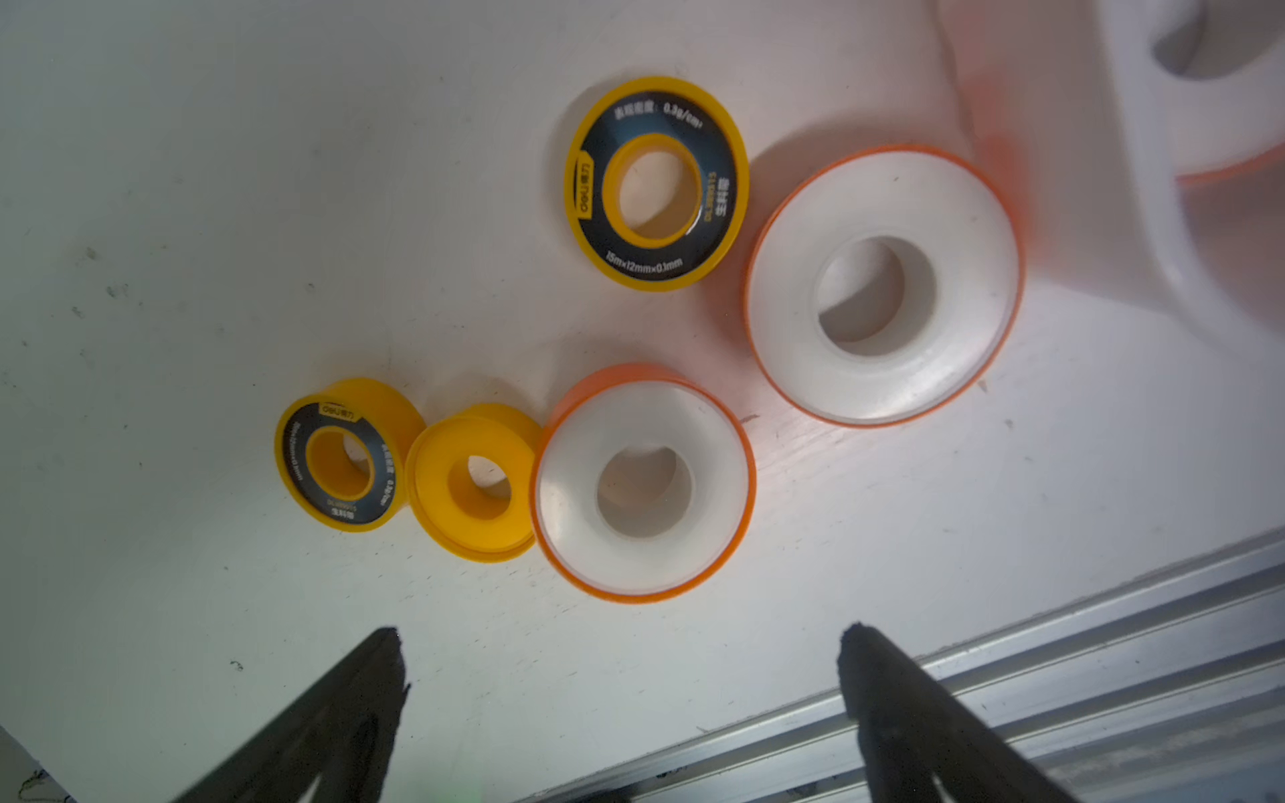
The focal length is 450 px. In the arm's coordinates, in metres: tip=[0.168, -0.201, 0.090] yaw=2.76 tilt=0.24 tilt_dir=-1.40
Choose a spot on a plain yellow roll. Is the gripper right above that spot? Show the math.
Plain yellow roll: pixel (475, 483)
Where the gripper would land: (658, 508)
Error right in the picture ≈ -0.077 m
Error up in the picture ≈ -0.007 m (as if seen from straight overhead; perspective puts the point's pixel above the landing spot)
Picture right, in the arm's axes = (cos(yaw), sin(yaw)) = (cos(2.76), sin(2.76)) = (-0.928, 0.372)
Picture up, in the arm's axes = (-sin(yaw), cos(yaw)) = (-0.372, -0.928)
Move = error right × picture right + error up × picture up = -0.077 × (-0.928, 0.372) + (-0.007) × (-0.372, -0.928) = (0.074, -0.022) m
Target = tip + move = (0.168, -0.201) + (0.074, -0.022) = (0.242, -0.223) m
Distance to move = √(0.074² + (-0.022)²) = 0.077 m
Lined up (within 0.02 m)? 0.077 ≥ 0.02, so no
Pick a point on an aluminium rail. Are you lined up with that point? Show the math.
Aluminium rail: pixel (1042, 660)
Where the gripper would land: (658, 508)
Error right in the picture ≈ 0.147 m
Error up in the picture ≈ -0.066 m
Picture right, in the arm's axes = (cos(yaw), sin(yaw)) = (cos(2.76), sin(2.76)) = (-0.928, 0.372)
Picture up, in the arm's axes = (-sin(yaw), cos(yaw)) = (-0.372, -0.928)
Move = error right × picture right + error up × picture up = 0.147 × (-0.928, 0.372) + (-0.066) × (-0.372, -0.928) = (-0.112, 0.116) m
Target = tip + move = (0.168, -0.201) + (-0.112, 0.116) = (0.056, -0.085) m
Distance to move = √((-0.112)² + 0.116²) = 0.161 m
Lined up (within 0.02 m)? 0.161 ≥ 0.02, so no
